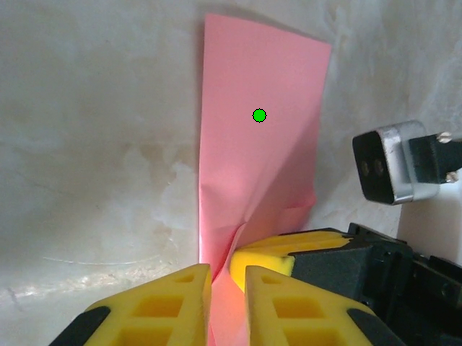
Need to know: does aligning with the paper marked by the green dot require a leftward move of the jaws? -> no
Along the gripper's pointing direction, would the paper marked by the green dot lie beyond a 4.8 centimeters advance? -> yes
